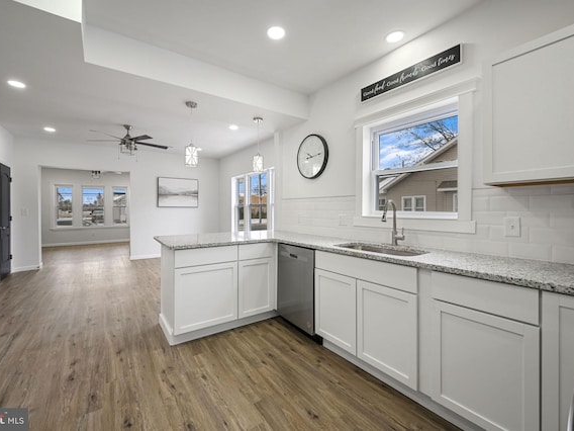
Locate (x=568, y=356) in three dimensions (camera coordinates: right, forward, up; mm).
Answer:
(1155, 1120, -579)

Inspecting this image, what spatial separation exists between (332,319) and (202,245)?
1.29 m

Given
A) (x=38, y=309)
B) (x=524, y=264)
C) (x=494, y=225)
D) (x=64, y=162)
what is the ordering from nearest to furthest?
(x=524, y=264)
(x=494, y=225)
(x=38, y=309)
(x=64, y=162)

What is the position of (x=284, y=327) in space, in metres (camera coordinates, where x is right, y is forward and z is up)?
(-0.03, 2.77, -1.16)

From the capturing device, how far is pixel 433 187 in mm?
2390

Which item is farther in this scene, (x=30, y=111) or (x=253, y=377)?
(x=30, y=111)

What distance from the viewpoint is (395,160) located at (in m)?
2.67

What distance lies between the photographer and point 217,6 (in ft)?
6.49

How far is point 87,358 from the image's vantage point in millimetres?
2149

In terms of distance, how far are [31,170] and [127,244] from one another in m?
4.39

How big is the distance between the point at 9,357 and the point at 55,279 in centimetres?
299

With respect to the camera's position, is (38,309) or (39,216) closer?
(38,309)

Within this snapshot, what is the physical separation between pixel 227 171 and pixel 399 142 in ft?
17.7

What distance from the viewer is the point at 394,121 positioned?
8.48ft

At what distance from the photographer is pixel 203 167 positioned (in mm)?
7472

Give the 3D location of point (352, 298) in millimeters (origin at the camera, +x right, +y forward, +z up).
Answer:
(494, 2046, -636)

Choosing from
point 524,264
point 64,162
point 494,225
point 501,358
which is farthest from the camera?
point 64,162

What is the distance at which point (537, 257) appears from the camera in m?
1.66

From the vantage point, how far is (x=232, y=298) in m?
2.62

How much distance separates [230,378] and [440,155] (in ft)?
8.11

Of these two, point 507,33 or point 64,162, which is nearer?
point 507,33

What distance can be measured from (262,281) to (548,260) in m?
2.22

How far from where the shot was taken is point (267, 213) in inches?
222
